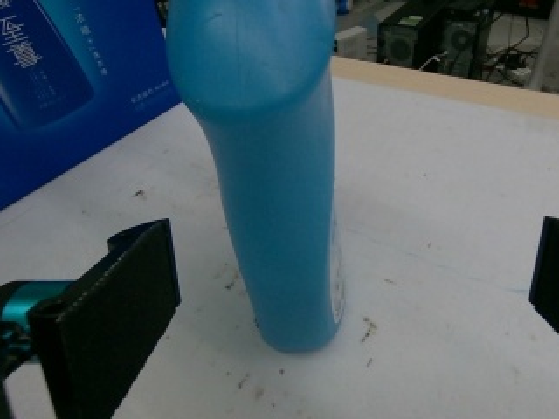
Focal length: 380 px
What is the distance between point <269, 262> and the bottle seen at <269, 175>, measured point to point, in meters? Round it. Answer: 0.04
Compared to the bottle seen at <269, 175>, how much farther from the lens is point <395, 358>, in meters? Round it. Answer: 0.07
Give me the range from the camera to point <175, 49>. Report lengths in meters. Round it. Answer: 0.10
